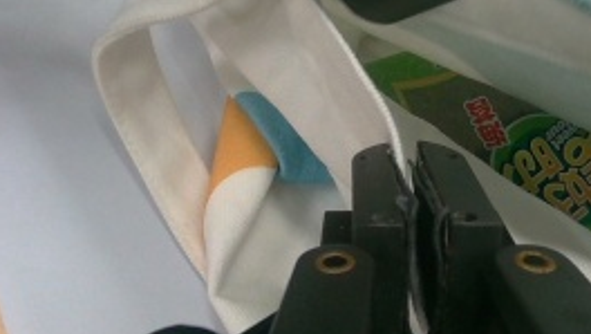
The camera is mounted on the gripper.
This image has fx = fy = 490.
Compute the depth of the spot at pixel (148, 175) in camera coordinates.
0.211 meters
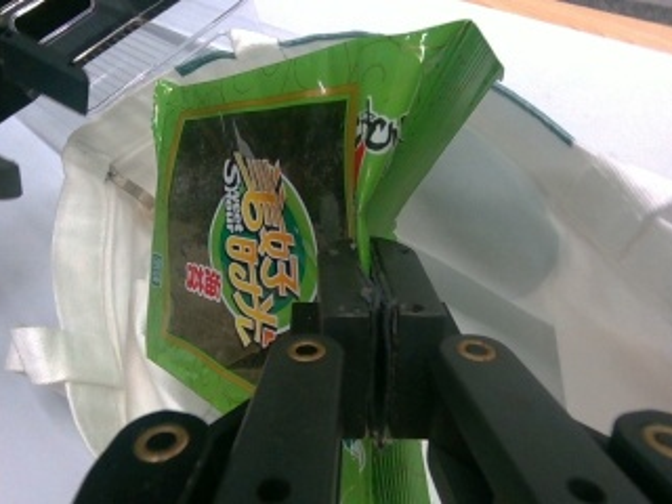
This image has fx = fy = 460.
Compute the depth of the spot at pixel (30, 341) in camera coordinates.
0.181 meters
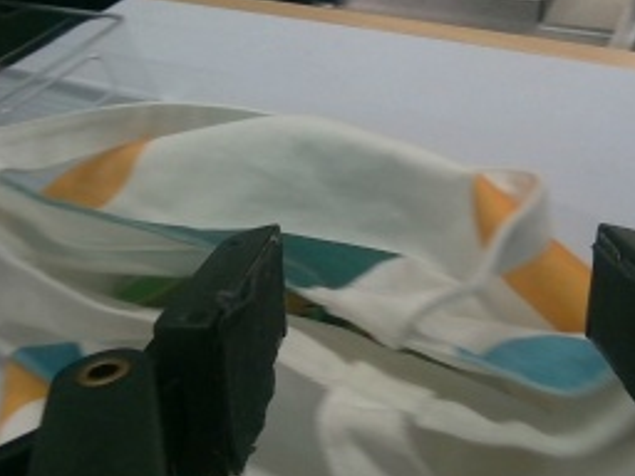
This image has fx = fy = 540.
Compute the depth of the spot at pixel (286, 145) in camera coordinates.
0.282 meters
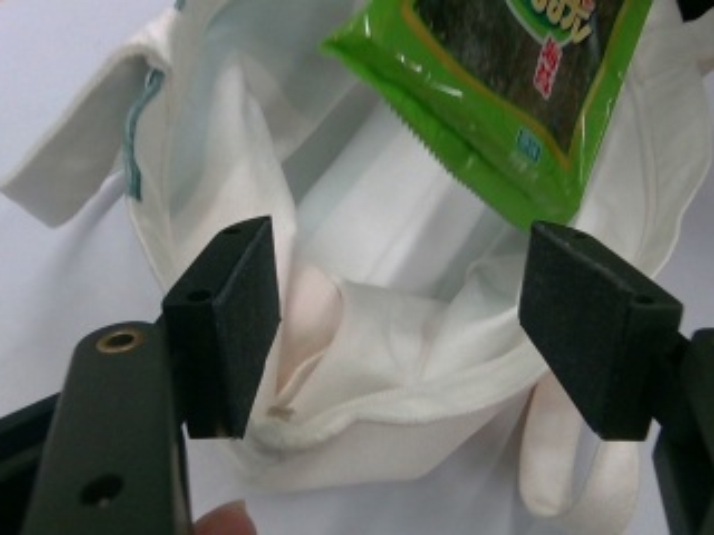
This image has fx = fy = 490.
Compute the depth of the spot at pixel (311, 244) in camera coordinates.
0.252 meters
